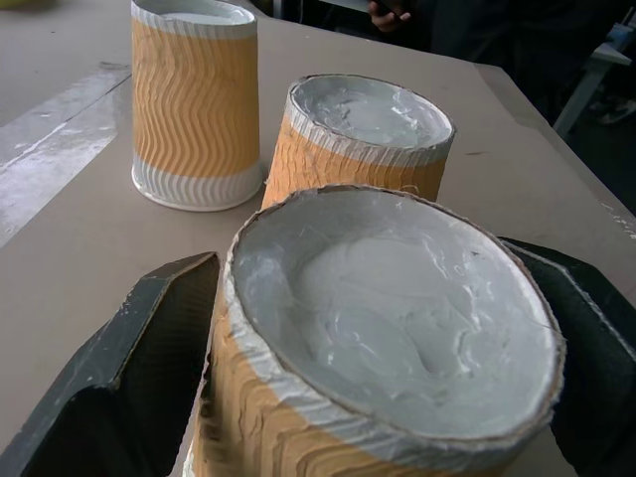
The estimated depth of the point at (x=349, y=302) from the camera is 6.3 cm.
The distance from the camera to the point at (x=463, y=261) is 7.0 cm.
The range offset of the point at (x=566, y=147) beyond the point at (x=252, y=105) is 17.3 cm.
Of the pair the point at (x=240, y=158) and the point at (x=380, y=214), the one farther out is the point at (x=240, y=158).
